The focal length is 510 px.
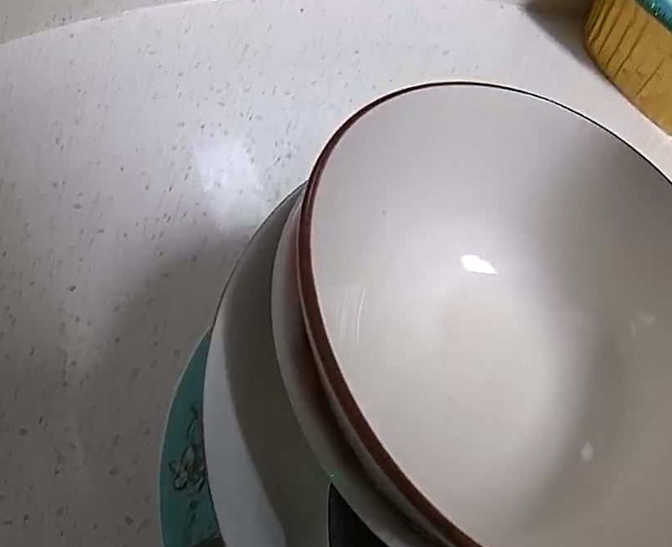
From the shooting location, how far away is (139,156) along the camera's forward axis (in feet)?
0.971

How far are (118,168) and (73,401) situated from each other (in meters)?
0.149

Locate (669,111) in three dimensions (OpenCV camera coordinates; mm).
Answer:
(376, -205, 474)

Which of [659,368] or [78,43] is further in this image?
[78,43]

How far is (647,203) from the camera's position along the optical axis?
5.80 inches

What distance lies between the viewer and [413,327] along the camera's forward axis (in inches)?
6.24

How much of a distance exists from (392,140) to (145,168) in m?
0.200

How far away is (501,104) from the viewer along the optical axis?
0.141 metres

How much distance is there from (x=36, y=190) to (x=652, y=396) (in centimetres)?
32.4

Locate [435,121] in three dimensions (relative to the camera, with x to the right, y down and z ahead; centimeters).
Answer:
(2.8, -4.4, 14.0)

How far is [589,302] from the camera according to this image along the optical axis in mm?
160

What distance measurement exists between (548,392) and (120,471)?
0.171m

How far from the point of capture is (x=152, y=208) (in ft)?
0.881

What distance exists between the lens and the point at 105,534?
0.173 metres

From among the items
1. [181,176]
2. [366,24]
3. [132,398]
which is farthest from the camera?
[366,24]

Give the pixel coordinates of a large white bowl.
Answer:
(252, 506)

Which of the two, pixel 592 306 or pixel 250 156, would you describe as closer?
pixel 592 306

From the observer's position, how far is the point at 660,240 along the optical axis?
0.147m
